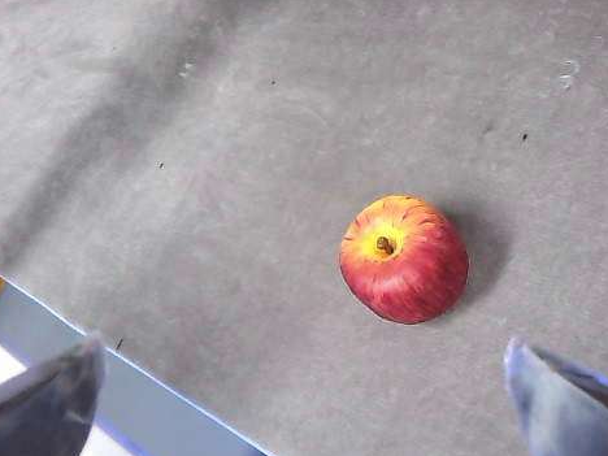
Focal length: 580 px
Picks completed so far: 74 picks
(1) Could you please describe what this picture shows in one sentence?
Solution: A red and yellow apple sits on a grey surface, with the tips of a gripper visible at the lower left and lower right edges.
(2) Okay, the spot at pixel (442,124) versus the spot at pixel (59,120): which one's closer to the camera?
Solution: The spot at pixel (442,124) is nearer the lens.
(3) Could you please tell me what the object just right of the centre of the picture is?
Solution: It is a red and yellow apple.
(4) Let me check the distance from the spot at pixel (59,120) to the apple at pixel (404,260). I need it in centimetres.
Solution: That's roughly 44.7 centimeters.
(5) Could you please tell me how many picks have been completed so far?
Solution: So far, 74 picks have been completed.
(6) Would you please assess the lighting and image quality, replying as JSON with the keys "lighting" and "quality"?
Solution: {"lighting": "bright enough to see clearly, with soft shadows", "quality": "slightly soft and grainy, but the main subject is clear"}
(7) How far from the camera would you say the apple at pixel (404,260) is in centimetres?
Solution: Close to 31.6 centimeters.
